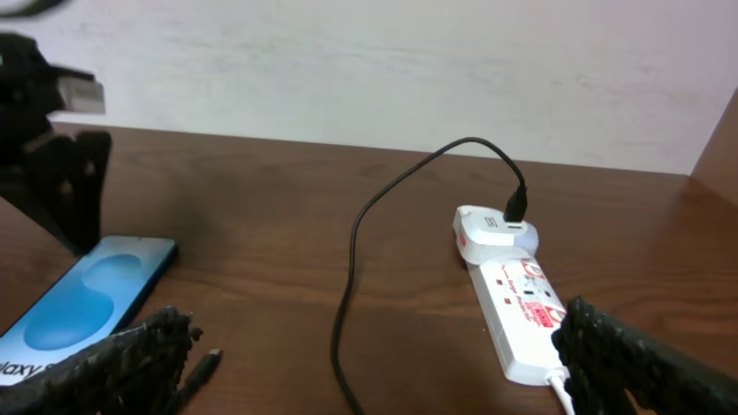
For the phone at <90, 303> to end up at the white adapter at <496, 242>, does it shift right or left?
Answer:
right
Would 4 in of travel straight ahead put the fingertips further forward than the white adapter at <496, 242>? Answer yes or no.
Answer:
No.
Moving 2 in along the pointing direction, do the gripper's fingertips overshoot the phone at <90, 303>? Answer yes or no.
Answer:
No.
